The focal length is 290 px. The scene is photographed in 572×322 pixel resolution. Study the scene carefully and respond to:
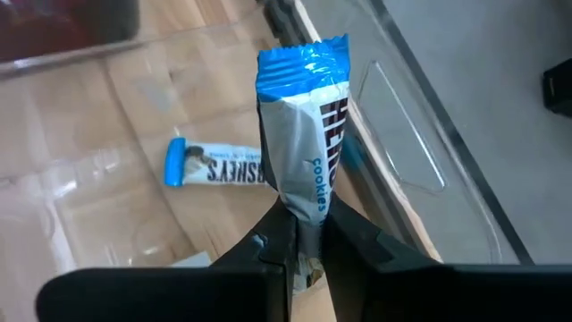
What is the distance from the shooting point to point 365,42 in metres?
0.282

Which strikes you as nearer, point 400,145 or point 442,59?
point 400,145

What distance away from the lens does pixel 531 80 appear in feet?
5.441

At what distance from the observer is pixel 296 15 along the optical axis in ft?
0.834

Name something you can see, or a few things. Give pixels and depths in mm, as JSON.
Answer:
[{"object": "rectangular bar", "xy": [302, 134], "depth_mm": 76}]

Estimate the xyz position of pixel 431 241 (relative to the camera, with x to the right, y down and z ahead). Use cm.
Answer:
(11.4, 6.4, 22.5)

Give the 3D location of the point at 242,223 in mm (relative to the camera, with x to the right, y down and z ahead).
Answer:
(-29, 45, 204)

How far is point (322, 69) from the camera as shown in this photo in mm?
76

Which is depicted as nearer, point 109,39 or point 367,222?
point 367,222

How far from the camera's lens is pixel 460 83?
58.94 inches

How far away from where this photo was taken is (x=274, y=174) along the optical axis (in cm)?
8.5

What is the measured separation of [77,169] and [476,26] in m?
2.089

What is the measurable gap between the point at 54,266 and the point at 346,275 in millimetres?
180

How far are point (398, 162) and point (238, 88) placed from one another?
0.471 feet

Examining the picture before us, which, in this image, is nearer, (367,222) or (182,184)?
(367,222)

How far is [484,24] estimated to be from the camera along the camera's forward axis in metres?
1.696

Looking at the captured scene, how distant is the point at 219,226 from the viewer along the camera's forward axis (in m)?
0.200

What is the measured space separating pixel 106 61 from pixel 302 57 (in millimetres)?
197
